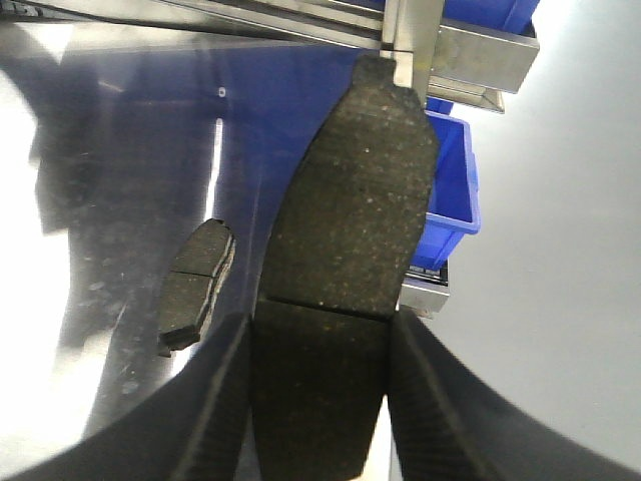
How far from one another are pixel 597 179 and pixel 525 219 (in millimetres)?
357

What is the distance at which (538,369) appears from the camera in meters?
1.258

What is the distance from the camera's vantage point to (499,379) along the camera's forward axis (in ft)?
4.055

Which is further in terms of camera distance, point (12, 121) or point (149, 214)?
point (12, 121)

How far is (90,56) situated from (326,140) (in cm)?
53.7

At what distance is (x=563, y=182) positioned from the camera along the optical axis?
172.0cm

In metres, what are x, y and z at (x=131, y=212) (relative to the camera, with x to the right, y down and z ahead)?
(-0.154, -0.010, 0.405)

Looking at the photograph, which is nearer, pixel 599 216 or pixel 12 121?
pixel 12 121

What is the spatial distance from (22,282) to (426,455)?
35.6 cm

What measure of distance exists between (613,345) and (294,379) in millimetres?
1451

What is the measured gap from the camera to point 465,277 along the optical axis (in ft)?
4.744

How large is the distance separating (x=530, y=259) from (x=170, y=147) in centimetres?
130.5

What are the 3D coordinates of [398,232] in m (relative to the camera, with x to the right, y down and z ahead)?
(0.019, 0.002, 0.118)

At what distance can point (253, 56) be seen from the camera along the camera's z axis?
56.6 centimetres

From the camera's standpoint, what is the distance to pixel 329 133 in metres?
0.119

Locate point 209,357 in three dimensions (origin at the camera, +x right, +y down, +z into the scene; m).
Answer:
(-0.022, 0.026, 0.097)

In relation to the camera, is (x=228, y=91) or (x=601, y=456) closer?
(x=601, y=456)

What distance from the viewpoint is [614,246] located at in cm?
153.6

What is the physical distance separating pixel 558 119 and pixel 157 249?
6.385 ft

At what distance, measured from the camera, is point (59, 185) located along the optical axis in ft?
1.378

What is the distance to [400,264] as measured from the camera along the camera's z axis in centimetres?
11.8

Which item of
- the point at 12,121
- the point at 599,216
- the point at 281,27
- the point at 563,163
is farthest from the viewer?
the point at 563,163

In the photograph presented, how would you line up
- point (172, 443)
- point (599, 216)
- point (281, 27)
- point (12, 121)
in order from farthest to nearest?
point (599, 216) → point (281, 27) → point (12, 121) → point (172, 443)
